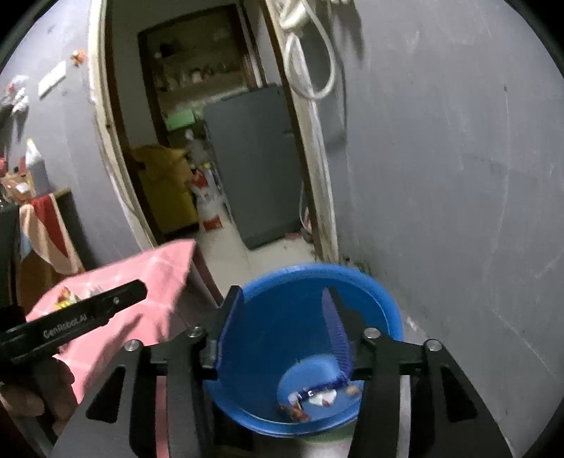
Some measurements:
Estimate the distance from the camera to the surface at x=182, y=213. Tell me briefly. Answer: 159.1 centimeters or so.
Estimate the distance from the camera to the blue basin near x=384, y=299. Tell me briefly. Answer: 25.7 centimeters or so.
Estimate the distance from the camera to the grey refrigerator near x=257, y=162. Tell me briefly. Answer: 105.3 centimeters or so.
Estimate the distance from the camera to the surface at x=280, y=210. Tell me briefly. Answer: 120.1 centimeters or so.
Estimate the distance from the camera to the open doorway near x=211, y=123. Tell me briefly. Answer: 89.8 centimeters or so.
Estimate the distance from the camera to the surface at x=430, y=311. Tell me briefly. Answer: 51.4 centimeters or so.
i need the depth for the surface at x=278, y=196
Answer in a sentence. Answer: The depth is 116.1 centimeters.
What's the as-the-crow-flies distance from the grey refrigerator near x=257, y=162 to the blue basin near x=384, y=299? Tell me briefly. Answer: Approximately 95.0 centimeters.
